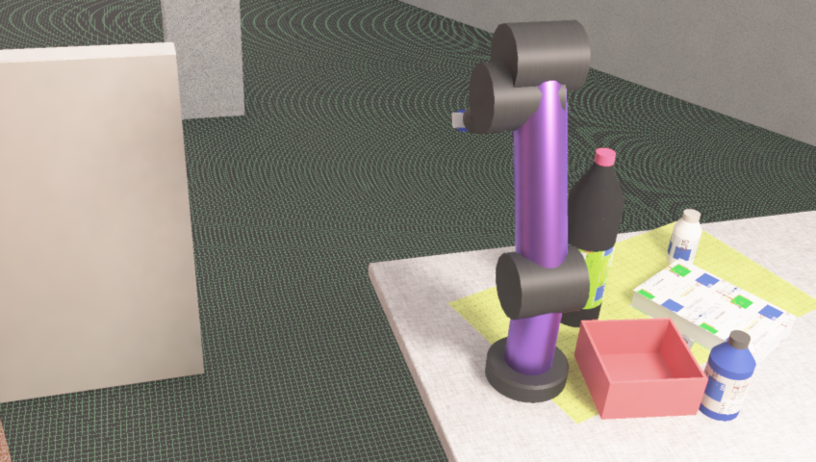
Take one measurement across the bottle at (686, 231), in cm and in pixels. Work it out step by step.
True size ~ 9.3 cm
Edges: (680, 257), (692, 210)
Size in the image = sqrt((692 - 680)**2 + (257 - 210)**2) = 49 px
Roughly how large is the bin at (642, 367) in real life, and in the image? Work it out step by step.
True size ~ 17.6 cm
Edges: (580, 370), (698, 365)
Size in the image = sqrt((698 - 580)**2 + (370 - 365)**2) = 118 px
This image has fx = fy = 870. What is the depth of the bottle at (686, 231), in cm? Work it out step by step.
Depth = focal length * true size / size in the image = 870 * 9.3 / 49 = 165.1 cm
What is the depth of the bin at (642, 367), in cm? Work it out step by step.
Depth = focal length * true size / size in the image = 870 * 17.6 / 118 = 129.8 cm
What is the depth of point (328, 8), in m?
5.094
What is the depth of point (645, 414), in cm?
129.6
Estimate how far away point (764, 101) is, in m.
3.975
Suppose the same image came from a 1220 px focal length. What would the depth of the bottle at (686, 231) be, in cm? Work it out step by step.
Depth = focal length * true size / size in the image = 1220 * 9.3 / 49 = 231.6 cm
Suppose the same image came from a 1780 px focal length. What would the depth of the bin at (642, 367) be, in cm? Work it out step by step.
Depth = focal length * true size / size in the image = 1780 * 17.6 / 118 = 265.5 cm
